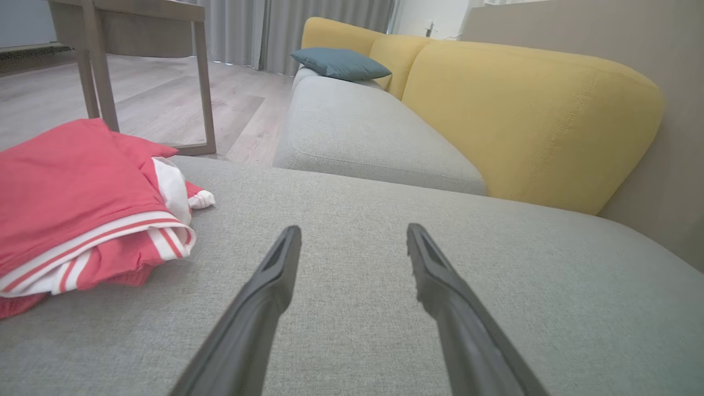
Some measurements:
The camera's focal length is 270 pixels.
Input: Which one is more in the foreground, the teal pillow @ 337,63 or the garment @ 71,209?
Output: the garment
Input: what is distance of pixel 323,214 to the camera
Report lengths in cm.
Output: about 33.7 cm
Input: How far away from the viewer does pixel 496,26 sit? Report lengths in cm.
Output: about 127.8 cm
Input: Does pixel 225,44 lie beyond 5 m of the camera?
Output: no
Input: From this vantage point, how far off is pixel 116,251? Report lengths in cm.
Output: about 18.5 cm
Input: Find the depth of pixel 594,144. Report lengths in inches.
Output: about 23.7 in
